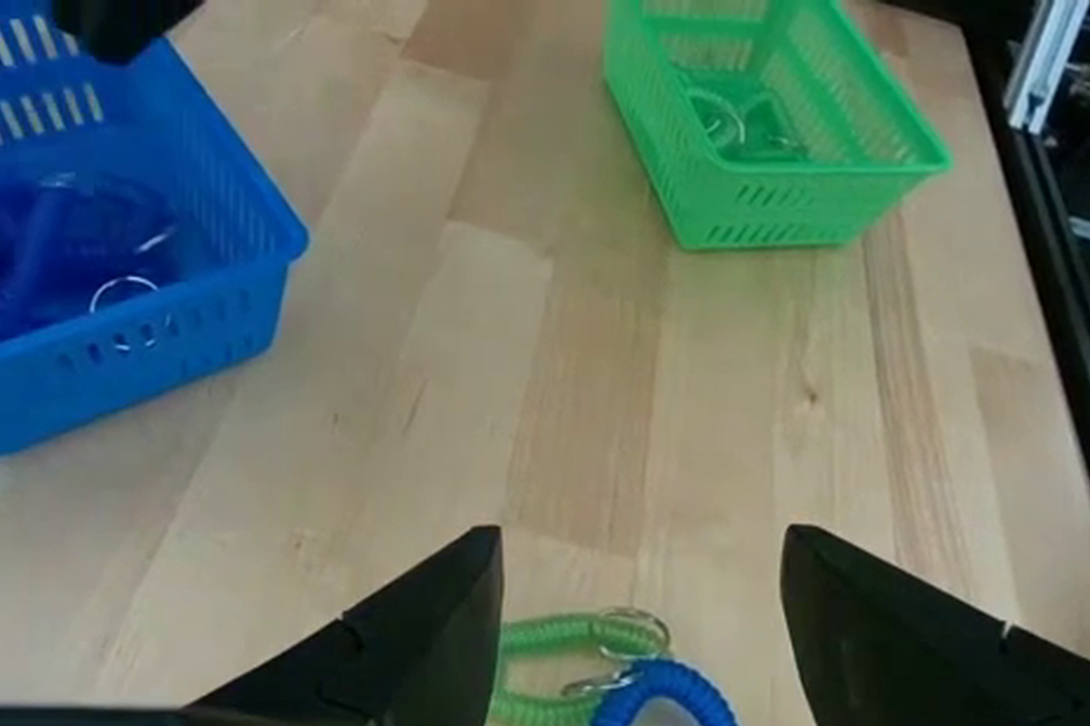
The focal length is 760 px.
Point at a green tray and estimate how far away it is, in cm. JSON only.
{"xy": [788, 142], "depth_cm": 39.4}
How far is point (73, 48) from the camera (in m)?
0.282
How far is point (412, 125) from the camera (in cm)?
35.3
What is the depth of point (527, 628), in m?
0.236
